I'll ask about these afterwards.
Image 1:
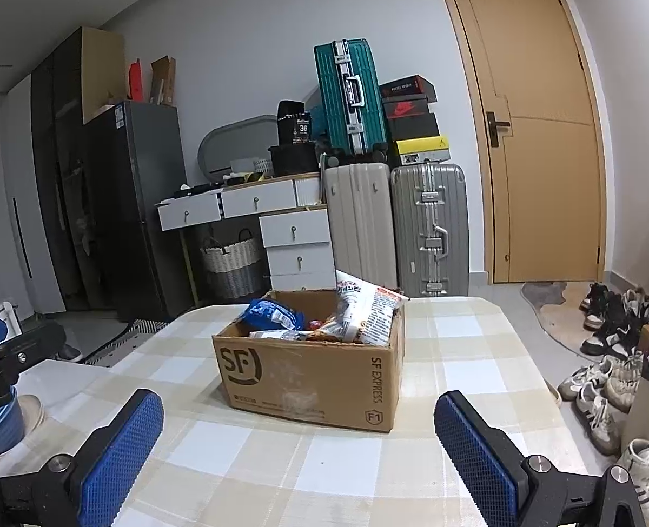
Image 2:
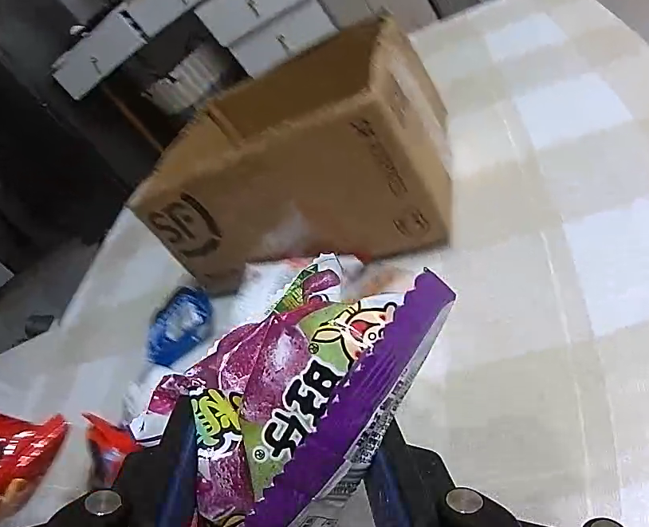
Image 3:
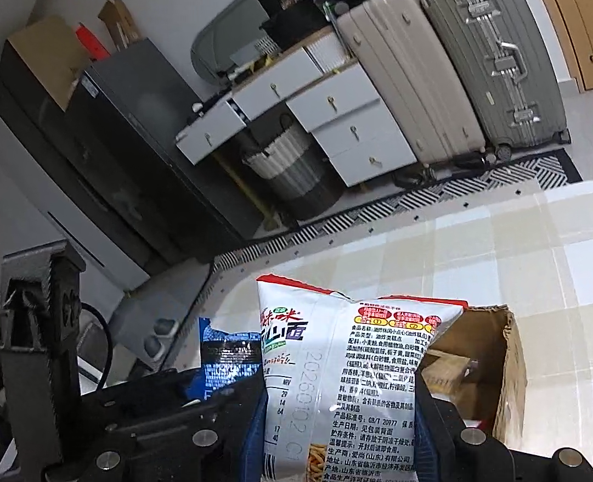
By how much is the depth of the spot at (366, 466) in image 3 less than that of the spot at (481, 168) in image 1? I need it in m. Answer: 1.84 metres
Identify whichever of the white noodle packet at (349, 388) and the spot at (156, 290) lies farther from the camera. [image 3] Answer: the spot at (156, 290)
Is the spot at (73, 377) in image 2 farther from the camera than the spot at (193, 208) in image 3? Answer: nope
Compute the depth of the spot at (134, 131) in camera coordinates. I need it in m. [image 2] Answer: 2.09 metres
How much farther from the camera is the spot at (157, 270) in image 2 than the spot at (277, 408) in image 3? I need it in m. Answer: 0.40 metres
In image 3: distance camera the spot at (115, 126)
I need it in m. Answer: 1.78 metres
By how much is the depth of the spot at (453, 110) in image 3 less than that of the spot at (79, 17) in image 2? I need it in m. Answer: 0.84 metres
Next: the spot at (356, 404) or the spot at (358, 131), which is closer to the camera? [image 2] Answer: the spot at (356, 404)
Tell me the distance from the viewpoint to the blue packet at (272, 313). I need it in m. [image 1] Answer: 0.38 metres
